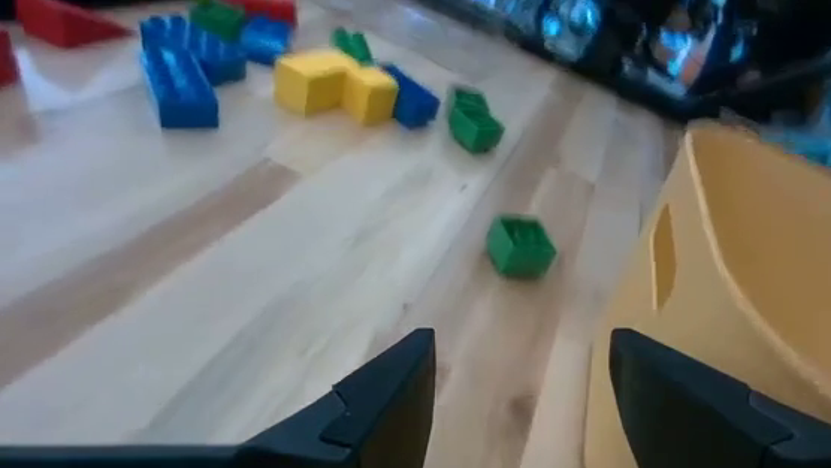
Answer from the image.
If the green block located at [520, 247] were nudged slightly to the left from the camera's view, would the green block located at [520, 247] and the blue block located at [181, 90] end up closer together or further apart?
Closer together.

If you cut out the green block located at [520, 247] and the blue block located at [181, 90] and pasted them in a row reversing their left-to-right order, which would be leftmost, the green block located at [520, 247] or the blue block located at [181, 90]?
The green block.

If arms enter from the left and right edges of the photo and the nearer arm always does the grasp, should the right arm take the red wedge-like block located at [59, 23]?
No.

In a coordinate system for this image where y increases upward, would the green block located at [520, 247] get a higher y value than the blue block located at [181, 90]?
No.

